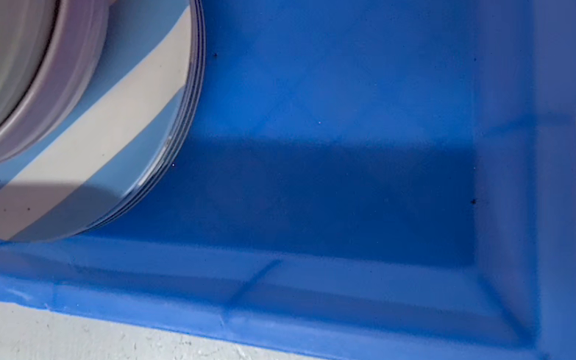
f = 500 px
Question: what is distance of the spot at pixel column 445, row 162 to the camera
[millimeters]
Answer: 253 mm.

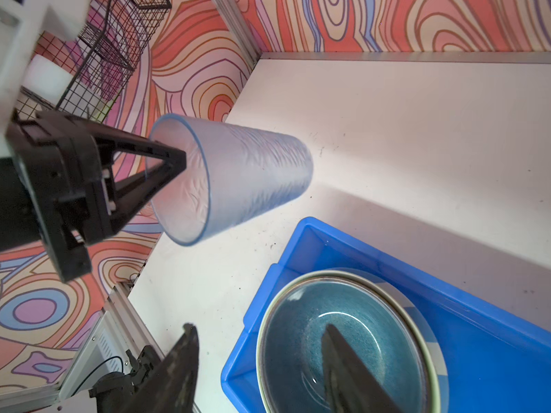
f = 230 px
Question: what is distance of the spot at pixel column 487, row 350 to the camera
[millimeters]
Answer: 279 mm.

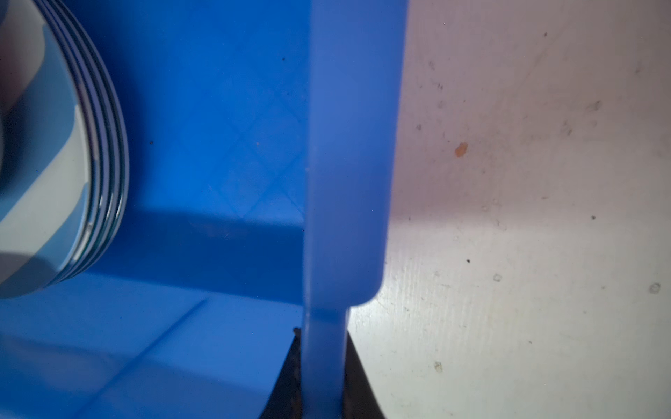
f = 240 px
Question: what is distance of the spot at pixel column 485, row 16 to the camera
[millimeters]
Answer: 121 mm.

